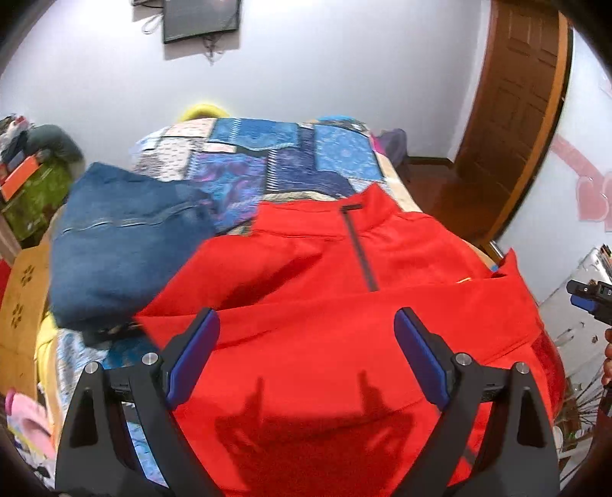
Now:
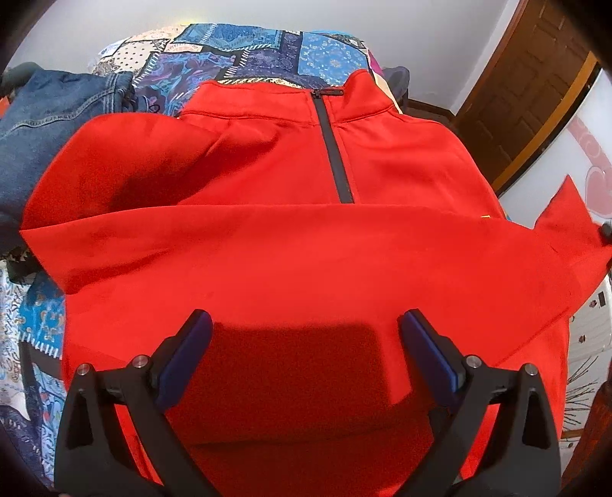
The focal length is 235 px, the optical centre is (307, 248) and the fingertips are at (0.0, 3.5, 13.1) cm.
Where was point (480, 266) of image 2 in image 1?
[460, 314]
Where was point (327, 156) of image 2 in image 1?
[358, 260]
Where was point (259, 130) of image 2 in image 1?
[311, 246]
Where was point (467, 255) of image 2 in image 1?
[451, 309]
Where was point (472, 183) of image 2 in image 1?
[455, 258]
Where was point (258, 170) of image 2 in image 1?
[314, 274]
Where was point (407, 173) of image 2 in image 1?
[411, 263]
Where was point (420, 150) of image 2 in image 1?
[418, 243]
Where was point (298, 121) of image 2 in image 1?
[335, 235]
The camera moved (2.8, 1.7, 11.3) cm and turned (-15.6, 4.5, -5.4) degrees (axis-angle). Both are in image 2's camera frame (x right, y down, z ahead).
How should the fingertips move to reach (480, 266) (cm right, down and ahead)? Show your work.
In image 1: (460, 314)
Lens distortion: too large to triangulate
Depth by eye ≈ 13.7 cm
Right of the camera ≈ 12.6 cm
Down from the camera ≈ 1.3 cm
From the fingertips = (right, down, depth) - fingertips = (12.6, 1.3, 13.7) - (0.0, 3.5, 13.1) = (12.6, -2.2, 0.6) cm
Would closing now pinch that exact spot? no
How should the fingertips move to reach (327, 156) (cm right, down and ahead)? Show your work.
In image 1: (358, 260)
Lens distortion: too large to triangulate
Depth by eye ≈ 18.9 cm
Right of the camera ≈ 1.7 cm
Down from the camera ≈ -7.8 cm
From the fingertips = (right, down, depth) - fingertips = (1.7, -7.8, 18.9) - (0.0, 3.5, 13.1) = (1.7, -11.3, 5.8) cm
Would closing now pinch that exact spot? no
